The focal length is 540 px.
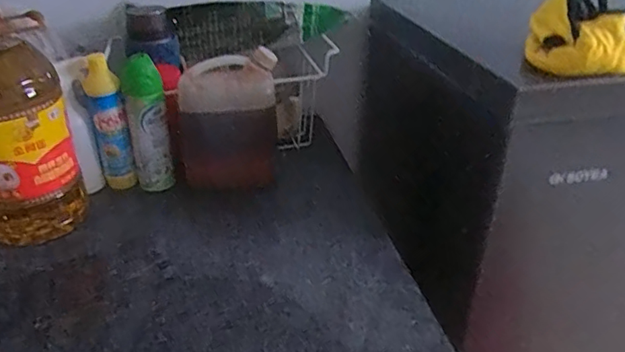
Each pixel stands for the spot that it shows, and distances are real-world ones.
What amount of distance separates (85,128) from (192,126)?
0.197 metres

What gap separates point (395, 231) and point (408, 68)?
337 mm

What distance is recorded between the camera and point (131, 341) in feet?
2.069

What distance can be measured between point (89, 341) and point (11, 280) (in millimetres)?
194

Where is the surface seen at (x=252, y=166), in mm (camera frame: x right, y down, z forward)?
(-113, -18, 1002)

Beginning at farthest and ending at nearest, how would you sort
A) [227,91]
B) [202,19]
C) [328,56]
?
[202,19] → [328,56] → [227,91]

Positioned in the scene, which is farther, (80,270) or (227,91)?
(227,91)

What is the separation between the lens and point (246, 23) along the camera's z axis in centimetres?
116.6

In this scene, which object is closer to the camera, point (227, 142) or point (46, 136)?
point (46, 136)

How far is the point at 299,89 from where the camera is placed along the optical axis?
1.096m

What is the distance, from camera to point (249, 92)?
2.892 feet

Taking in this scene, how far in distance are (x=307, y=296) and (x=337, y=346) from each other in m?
0.093

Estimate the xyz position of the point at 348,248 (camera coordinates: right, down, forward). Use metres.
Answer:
(0.051, 0.104, 0.790)

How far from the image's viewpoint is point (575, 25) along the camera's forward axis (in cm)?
75.8

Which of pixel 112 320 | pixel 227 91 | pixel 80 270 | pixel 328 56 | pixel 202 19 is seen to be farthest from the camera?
pixel 202 19

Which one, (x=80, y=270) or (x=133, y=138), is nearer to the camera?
(x=80, y=270)

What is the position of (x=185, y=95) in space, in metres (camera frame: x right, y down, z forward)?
(-0.218, -0.137, 0.907)

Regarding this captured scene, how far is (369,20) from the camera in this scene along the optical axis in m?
1.162

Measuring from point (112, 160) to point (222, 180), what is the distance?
20.3cm

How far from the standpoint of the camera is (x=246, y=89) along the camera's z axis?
0.882 metres

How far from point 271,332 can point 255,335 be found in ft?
0.064

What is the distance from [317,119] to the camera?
1138 mm

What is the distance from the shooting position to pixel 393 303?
27.53 inches
